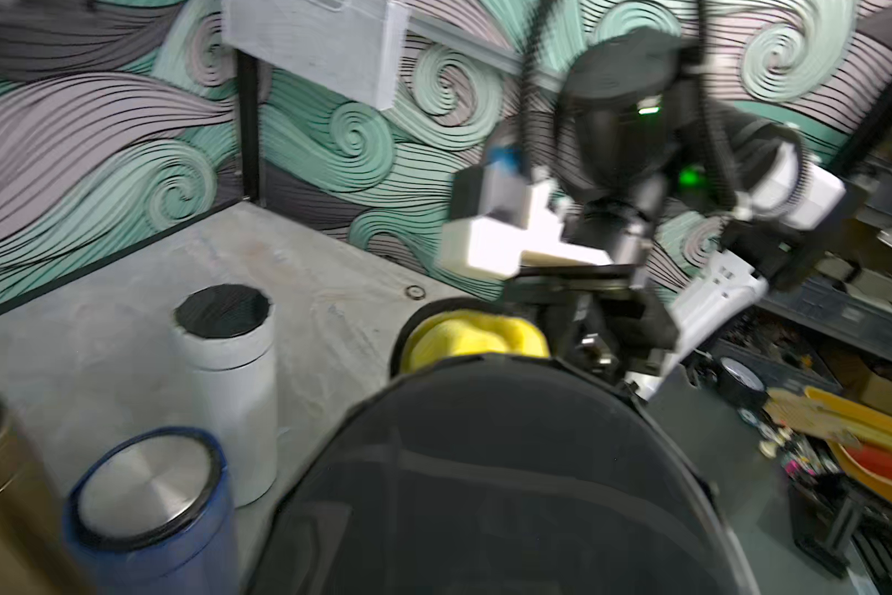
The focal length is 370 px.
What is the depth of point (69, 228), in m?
0.533
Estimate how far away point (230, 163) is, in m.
0.766
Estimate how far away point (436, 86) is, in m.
0.672
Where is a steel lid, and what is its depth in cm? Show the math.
Position in the image: (151, 480)
Endpoints: (123, 449), (167, 523)
Apparent size = √((167 − 123)² + (523 − 449)²) = 86 px
Real size ≈ 4.6 cm
Depth = focal length × real size / apparent size = 370 × 4.6 / 86 = 19.8 cm
